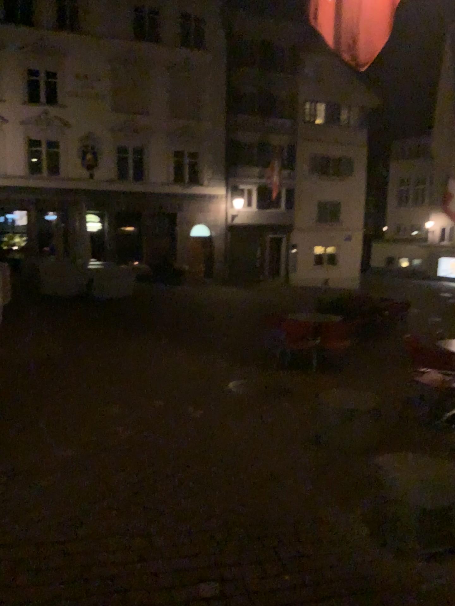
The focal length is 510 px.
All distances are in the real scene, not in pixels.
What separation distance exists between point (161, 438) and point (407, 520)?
2.06 m

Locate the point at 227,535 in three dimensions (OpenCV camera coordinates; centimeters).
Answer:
(1, 131, 278)

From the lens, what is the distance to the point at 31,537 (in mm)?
2629

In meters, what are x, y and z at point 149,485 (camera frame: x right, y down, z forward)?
(-0.50, 1.22, 3.28)

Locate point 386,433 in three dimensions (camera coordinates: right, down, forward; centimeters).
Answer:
(136, 117, 433)

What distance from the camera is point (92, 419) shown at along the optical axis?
4.41 meters

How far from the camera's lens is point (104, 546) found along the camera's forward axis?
260cm

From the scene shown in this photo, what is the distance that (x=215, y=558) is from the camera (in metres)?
2.57

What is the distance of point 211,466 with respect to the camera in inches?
143

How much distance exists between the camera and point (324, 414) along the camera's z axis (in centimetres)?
493

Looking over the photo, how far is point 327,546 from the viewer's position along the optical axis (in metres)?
2.73

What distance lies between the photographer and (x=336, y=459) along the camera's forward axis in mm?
3863

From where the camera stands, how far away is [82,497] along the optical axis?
3057 millimetres

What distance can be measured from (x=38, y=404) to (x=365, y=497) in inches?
117
